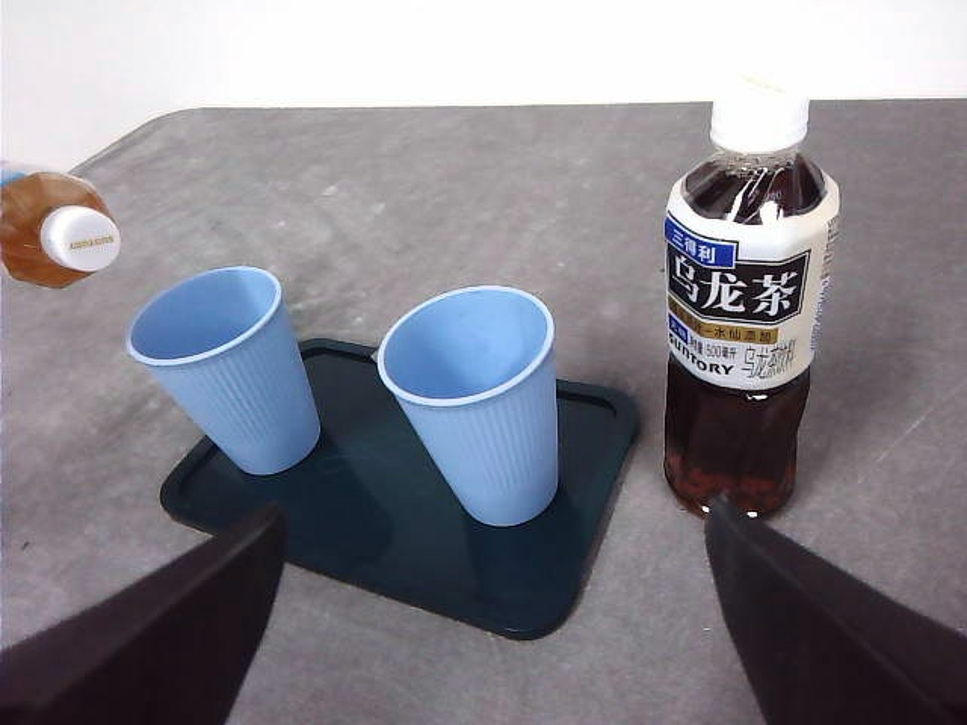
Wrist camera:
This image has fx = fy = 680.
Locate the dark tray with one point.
column 588, row 497
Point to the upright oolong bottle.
column 748, row 304
